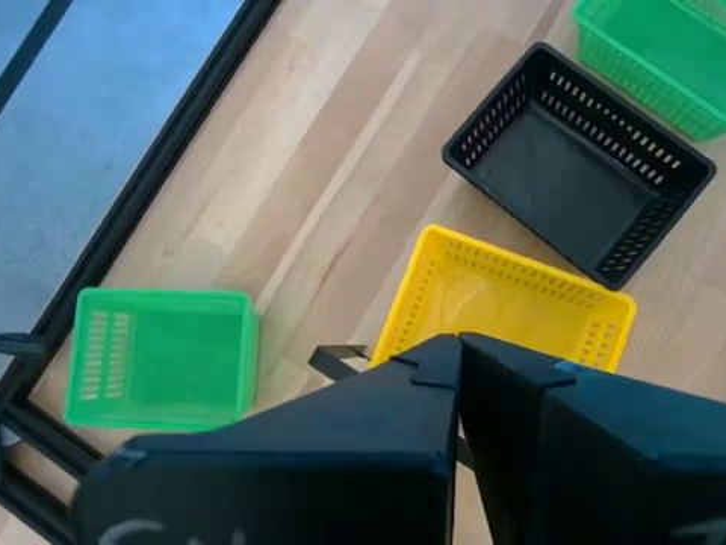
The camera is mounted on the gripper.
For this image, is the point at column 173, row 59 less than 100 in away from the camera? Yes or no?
Yes
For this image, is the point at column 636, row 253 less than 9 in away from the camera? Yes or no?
No
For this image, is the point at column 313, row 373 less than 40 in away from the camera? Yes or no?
Yes
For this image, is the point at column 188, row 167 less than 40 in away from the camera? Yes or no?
Yes
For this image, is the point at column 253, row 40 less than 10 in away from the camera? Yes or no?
No
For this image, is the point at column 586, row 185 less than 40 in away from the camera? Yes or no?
Yes
